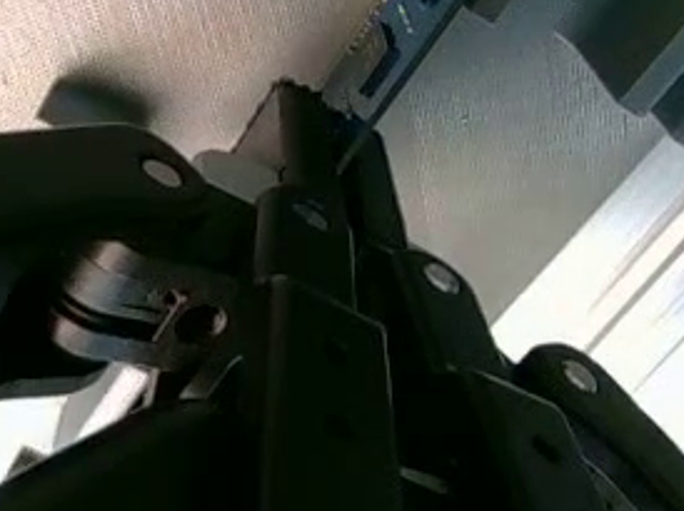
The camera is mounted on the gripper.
Of the pair point [622, 160] and point [86, 305], the one farther out is point [622, 160].
The vector from point [295, 36] to point [470, 183] has a length of 40 mm.
From the lens, point [470, 183] is about 170 mm away.
The depth at point [662, 340] is 197 mm.
